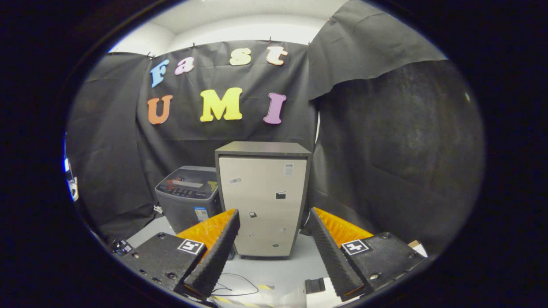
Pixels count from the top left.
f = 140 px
quick q: the surface at 317,141 under 60 cm from the cam?
Answer:
no
how far away is the taller cabinet near 266,197 from the surface at 377,100
I need it in cm.
Answer:
65.5 cm
distance the surface at 201,129 and the black cloth wall near 401,149
I need it in cm.
Answer:
116.8 cm
Tell me how far into the scene the black cloth wall near 401,149 sits, measured from the camera. I need it in cm.
Answer:
37.7 cm
Depth reading at the surface at 354,128? I need it in cm.
Answer:
65.5 cm
How far is the taller cabinet near 266,197 from me, looking through this camera? I need it in cm.
Answer:
51.7 cm
